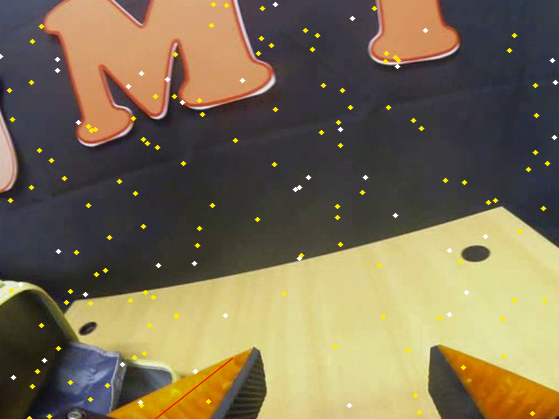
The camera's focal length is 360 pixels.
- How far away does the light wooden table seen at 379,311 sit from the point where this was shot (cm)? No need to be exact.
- 50 centimeters
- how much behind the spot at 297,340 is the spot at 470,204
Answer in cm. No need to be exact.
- 13 centimeters
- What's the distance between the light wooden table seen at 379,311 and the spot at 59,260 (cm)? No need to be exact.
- 69 centimeters
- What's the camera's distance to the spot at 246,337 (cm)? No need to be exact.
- 53 centimeters
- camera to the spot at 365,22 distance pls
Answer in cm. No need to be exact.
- 45 centimeters
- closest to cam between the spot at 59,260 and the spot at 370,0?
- The spot at 370,0
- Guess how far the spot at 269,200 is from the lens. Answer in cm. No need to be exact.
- 62 centimeters
